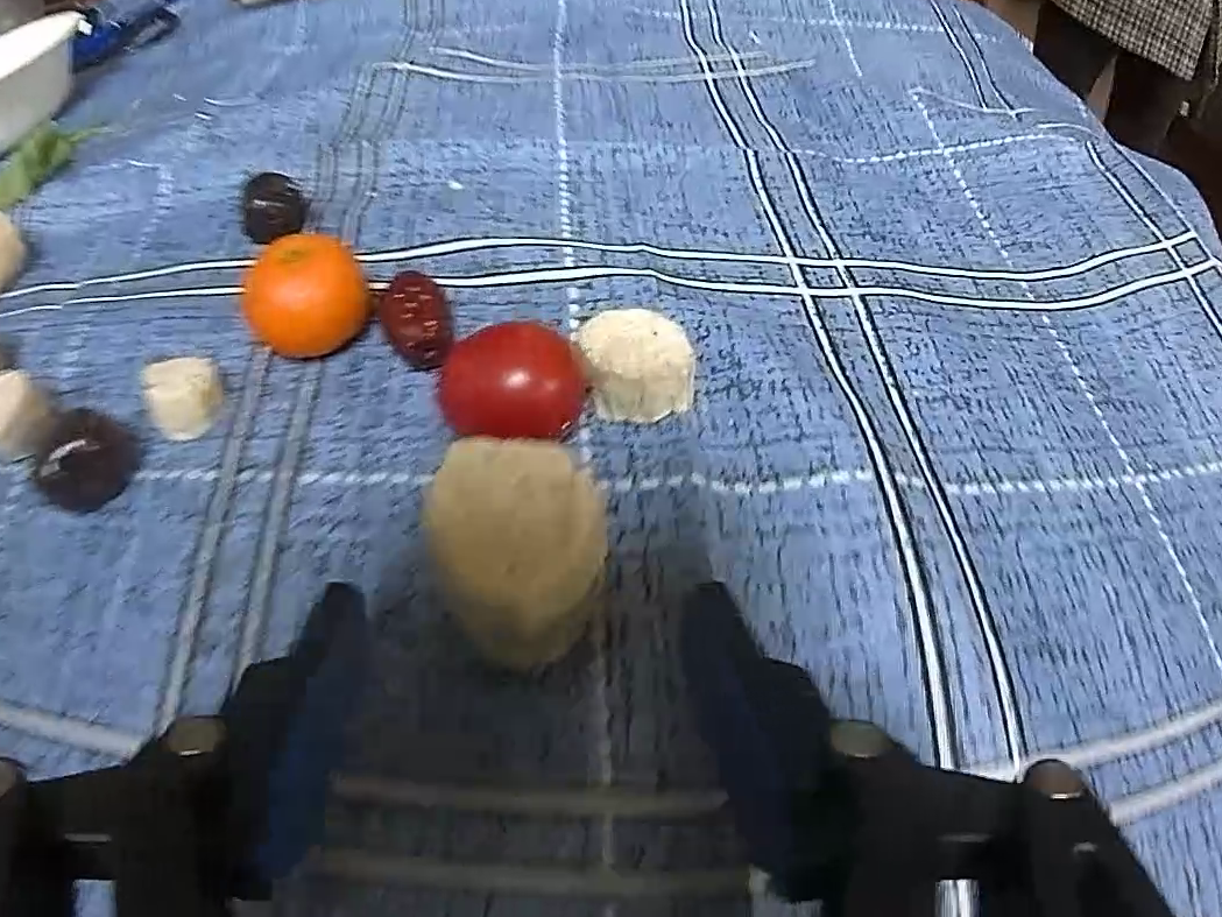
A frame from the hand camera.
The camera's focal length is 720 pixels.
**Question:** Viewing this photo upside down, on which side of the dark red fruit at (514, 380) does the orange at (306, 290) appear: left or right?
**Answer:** right

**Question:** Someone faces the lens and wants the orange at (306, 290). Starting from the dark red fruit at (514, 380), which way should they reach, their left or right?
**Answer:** right

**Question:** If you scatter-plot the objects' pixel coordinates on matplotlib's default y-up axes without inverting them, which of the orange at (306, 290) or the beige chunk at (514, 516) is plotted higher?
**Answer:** the beige chunk

